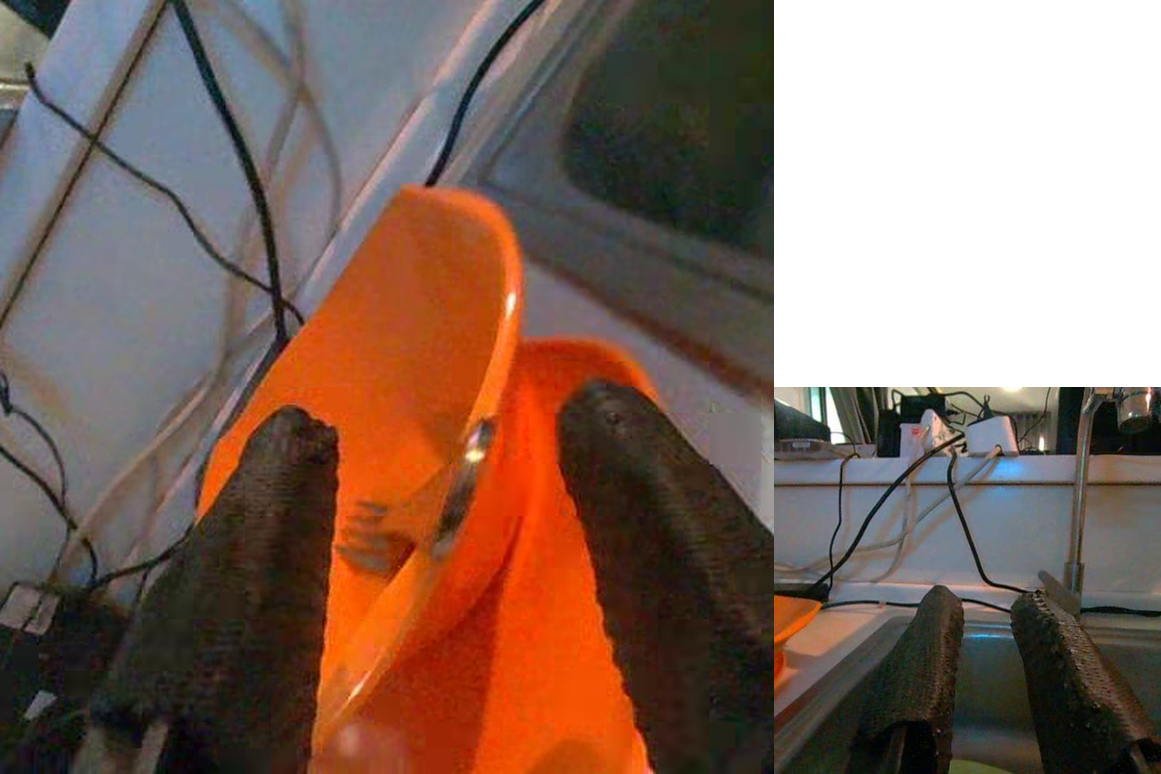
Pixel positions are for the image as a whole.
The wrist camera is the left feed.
Depth to pixel x=317, y=217, please. Measure in millimetres. No need to be exact. Number only. 450
depth check: pixel x=395, y=406 vs pixel x=362, y=197, which is farther pixel x=362, y=197
depth of pixel x=2, y=226
Measure in millimetres. No need to be exact. Number only. 410
As seen in the photo, which lies farther from the camera: pixel x=661, y=384 or pixel x=69, y=164? pixel x=69, y=164
Checking: how far is pixel x=467, y=81 from my camera right now (millimetres)? No need to be exact. Number only. 428
